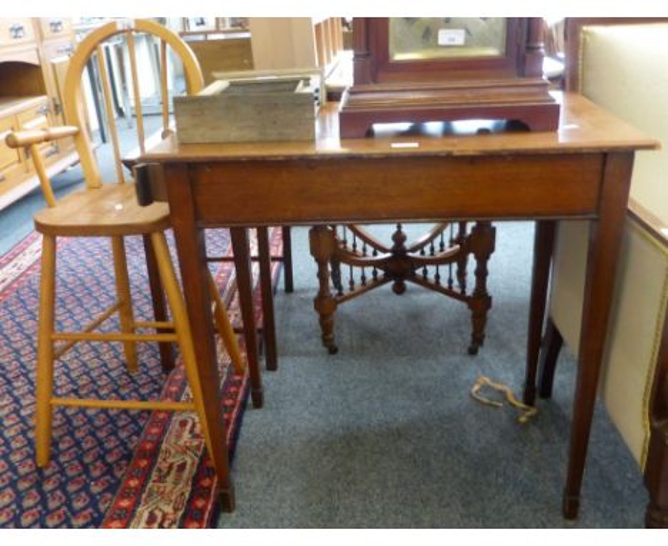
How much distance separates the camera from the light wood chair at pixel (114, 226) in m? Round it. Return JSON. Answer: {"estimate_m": 2.0}
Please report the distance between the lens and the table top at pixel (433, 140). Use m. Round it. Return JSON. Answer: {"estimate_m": 1.6}
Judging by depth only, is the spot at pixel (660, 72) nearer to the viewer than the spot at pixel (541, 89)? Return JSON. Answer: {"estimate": false}
